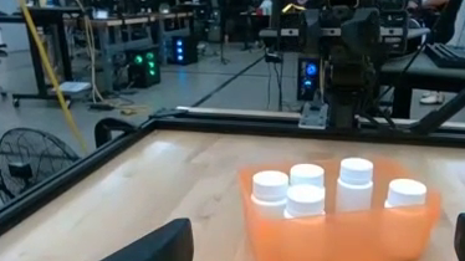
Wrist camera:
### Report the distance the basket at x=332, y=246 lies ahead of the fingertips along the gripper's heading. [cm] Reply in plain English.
The basket at x=332, y=246 is 22.0 centimeters ahead.

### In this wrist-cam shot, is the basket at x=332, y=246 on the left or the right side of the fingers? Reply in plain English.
Pretty sure it's right.

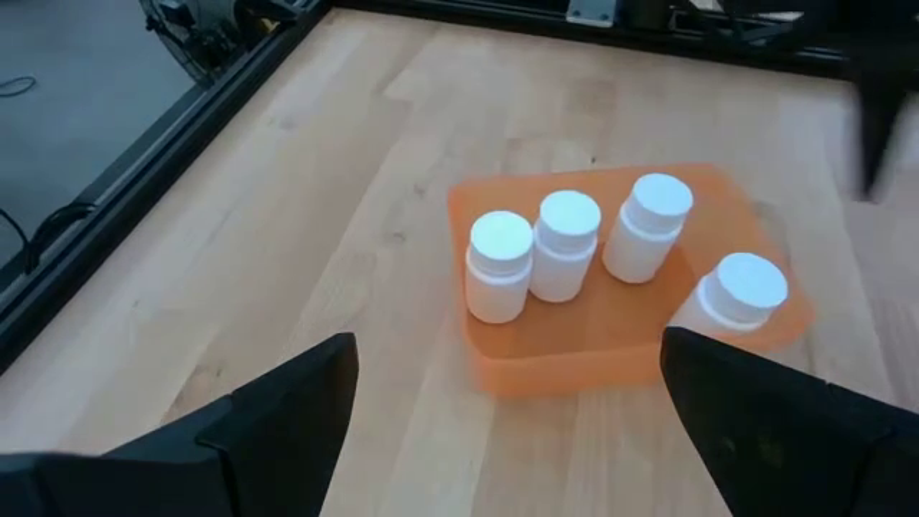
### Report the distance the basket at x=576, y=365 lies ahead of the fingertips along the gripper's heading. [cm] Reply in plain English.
The basket at x=576, y=365 is 12.4 centimeters ahead.

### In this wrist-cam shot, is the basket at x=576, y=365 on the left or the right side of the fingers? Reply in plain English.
Pretty sure it's right.

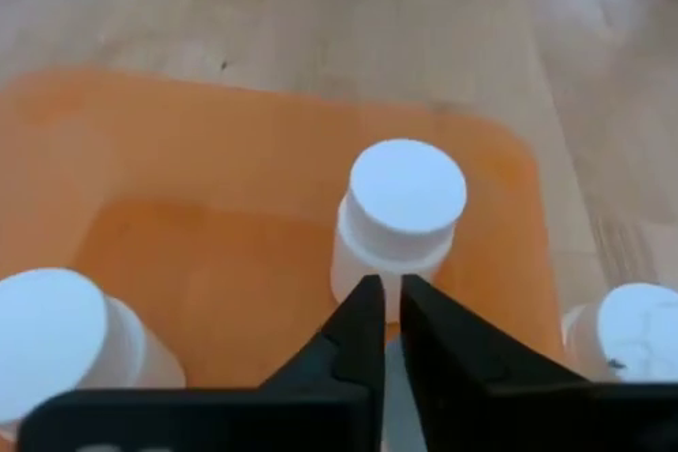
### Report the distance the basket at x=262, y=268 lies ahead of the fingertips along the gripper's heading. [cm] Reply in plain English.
The basket at x=262, y=268 is 7.4 centimeters ahead.

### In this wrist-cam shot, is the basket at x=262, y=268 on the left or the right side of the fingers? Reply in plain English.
Pretty sure it's left.

